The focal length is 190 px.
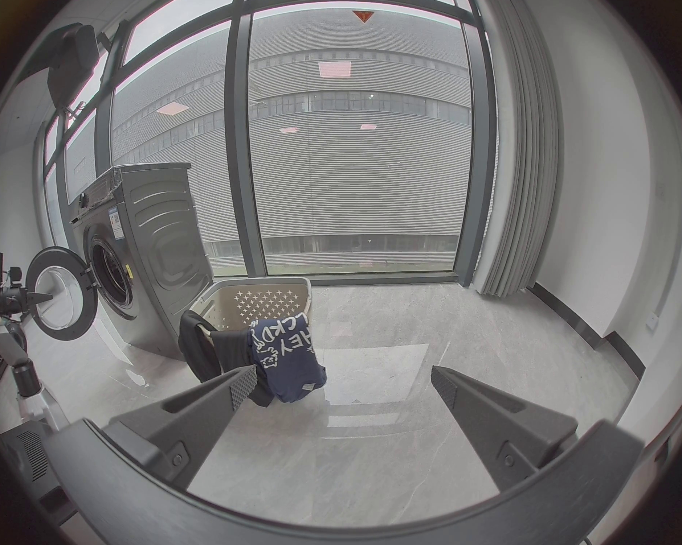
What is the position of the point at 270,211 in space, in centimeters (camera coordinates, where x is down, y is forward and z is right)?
(-39.0, 113.8, -44.8)

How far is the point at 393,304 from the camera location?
1088 millimetres

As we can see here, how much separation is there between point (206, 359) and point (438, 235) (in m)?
1.427

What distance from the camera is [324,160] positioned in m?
1.011

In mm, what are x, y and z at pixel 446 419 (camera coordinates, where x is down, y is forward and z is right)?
(490, 480, 354)

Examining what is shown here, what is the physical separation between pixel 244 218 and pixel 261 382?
89.3 centimetres

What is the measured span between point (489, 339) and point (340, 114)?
4.776ft

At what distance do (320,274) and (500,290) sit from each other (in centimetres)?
124.5

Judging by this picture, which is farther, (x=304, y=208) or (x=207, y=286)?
(x=304, y=208)

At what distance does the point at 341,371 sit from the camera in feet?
2.279

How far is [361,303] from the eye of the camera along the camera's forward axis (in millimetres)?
1106

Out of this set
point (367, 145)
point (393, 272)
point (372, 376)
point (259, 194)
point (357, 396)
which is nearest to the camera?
point (357, 396)

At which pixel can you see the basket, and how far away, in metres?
(255,302), 0.689 metres

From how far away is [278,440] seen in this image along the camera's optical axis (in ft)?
1.452

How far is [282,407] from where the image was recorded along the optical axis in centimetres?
54.8

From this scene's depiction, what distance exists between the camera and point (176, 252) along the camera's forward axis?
0.629 m

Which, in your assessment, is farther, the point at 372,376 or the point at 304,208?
the point at 304,208

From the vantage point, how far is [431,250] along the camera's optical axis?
1.287m
